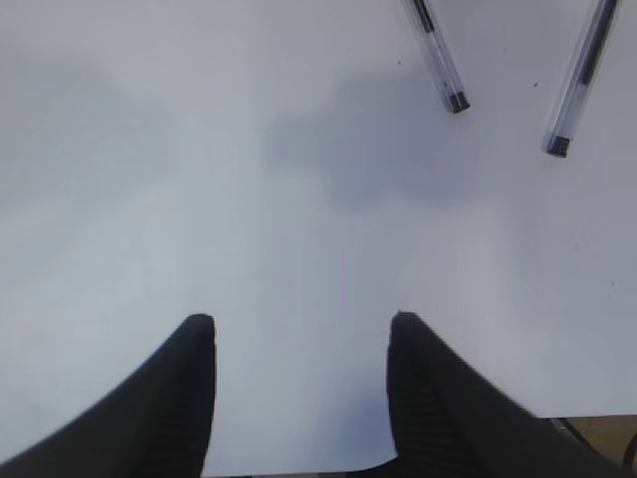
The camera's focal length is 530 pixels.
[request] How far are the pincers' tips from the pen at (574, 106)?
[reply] Something like 21.6 centimeters.
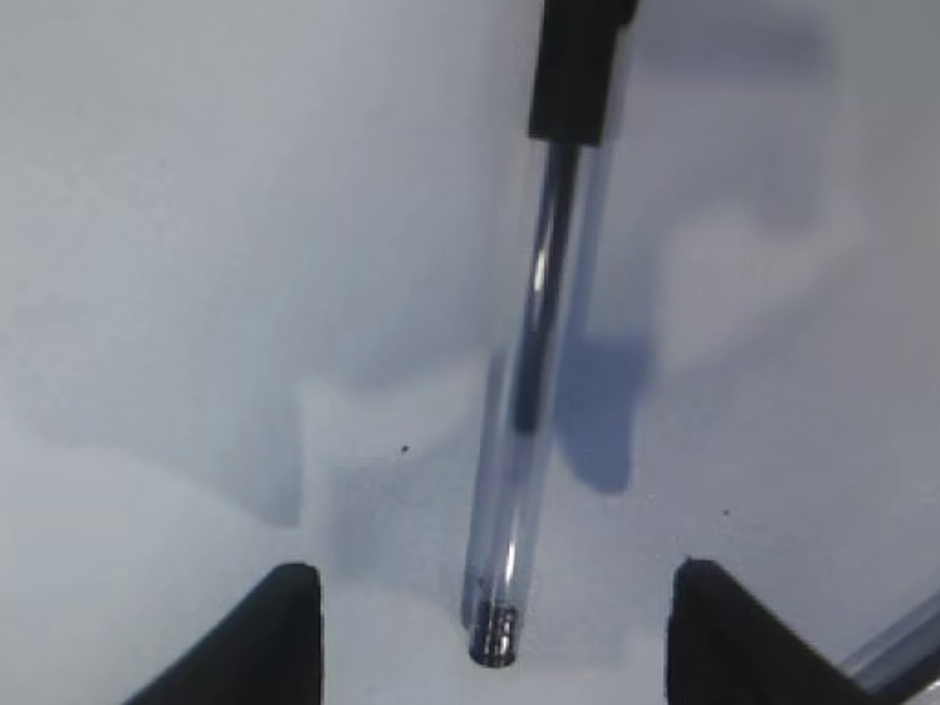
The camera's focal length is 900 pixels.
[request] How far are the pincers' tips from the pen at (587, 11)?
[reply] Something like 8.4 centimeters.
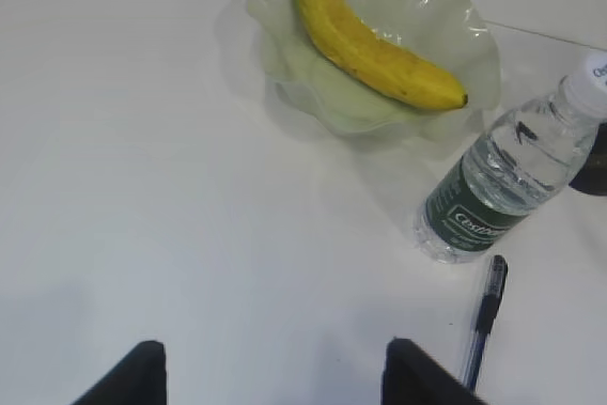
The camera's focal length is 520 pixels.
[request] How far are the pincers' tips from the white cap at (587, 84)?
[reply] Something like 24.2 centimeters.
